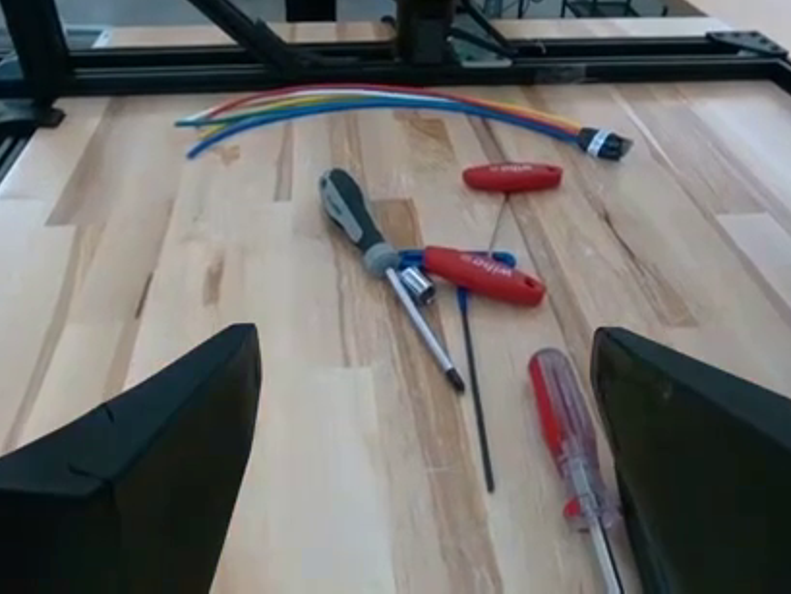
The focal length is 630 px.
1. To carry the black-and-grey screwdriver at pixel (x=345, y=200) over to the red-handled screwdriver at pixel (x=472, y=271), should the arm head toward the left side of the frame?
no
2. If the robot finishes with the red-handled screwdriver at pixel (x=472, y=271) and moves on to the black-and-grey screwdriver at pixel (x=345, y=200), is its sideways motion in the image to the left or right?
left
